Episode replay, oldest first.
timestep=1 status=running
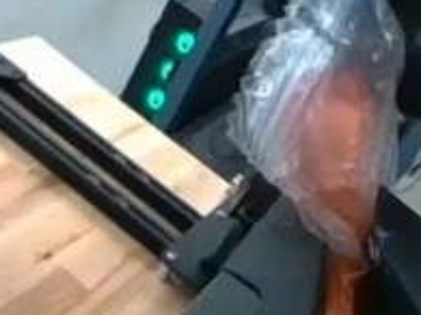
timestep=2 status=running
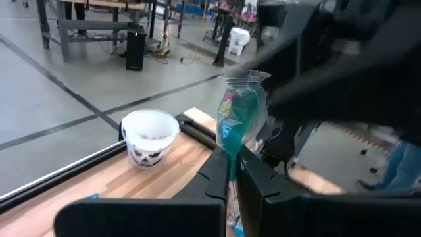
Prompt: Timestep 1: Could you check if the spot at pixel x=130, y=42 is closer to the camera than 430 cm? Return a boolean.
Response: True

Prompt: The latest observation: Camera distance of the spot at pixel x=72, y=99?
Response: Approx. 228.0 cm.

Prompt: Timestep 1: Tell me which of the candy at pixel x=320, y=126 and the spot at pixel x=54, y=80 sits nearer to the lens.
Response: The candy at pixel x=320, y=126.

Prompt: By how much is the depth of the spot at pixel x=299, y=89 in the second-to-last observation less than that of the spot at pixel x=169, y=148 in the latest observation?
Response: 51.4 cm.

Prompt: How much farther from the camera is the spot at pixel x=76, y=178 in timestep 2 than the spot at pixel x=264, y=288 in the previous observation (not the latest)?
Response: 44.6 cm.

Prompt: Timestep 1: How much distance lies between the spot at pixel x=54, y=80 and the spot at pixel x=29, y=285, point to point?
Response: Approx. 32.3 cm.

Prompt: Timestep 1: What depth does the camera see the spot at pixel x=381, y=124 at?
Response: Approx. 8.4 cm.

